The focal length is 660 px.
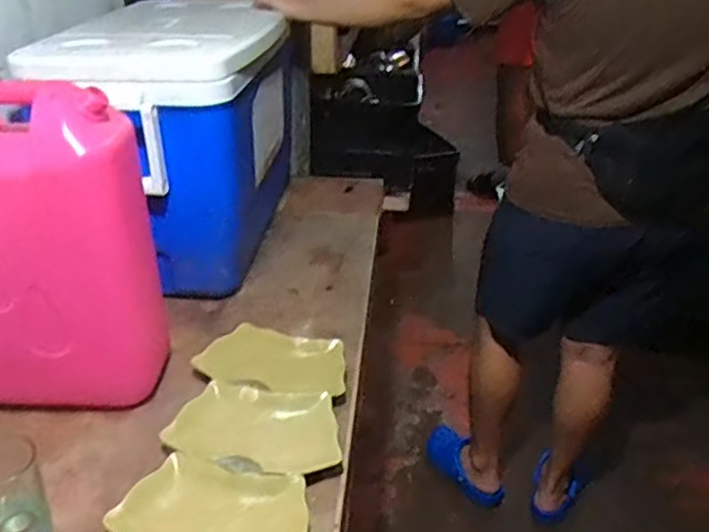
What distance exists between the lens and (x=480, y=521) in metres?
1.696

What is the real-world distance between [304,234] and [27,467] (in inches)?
30.47

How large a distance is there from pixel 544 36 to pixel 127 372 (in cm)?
82.4

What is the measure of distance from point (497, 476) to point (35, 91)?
4.506 ft

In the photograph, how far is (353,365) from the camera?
3.219 feet

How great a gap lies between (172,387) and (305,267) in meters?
0.394

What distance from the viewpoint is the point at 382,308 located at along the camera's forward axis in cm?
235.2

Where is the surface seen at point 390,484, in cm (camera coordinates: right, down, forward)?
(9.2, 56.1, 167.1)

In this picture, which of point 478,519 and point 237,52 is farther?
point 478,519

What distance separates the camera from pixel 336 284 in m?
1.186

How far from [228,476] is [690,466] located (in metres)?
1.669

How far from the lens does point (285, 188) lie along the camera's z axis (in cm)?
149.5

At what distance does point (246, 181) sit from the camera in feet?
3.585

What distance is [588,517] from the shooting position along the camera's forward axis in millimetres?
1723

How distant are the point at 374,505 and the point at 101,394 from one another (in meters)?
0.962

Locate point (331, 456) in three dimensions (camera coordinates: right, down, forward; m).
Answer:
(-0.028, 0.233, 0.794)

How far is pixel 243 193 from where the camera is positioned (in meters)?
1.089

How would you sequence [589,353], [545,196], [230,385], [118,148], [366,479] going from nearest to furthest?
[118,148]
[230,385]
[545,196]
[589,353]
[366,479]

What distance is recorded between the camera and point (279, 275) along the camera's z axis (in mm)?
1206

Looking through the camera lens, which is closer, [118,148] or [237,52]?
[118,148]

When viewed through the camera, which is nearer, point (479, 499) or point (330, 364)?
point (330, 364)

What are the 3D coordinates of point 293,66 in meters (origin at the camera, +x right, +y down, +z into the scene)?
(-0.133, -0.429, 1.441)

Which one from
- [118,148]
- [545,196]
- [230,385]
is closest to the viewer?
[118,148]
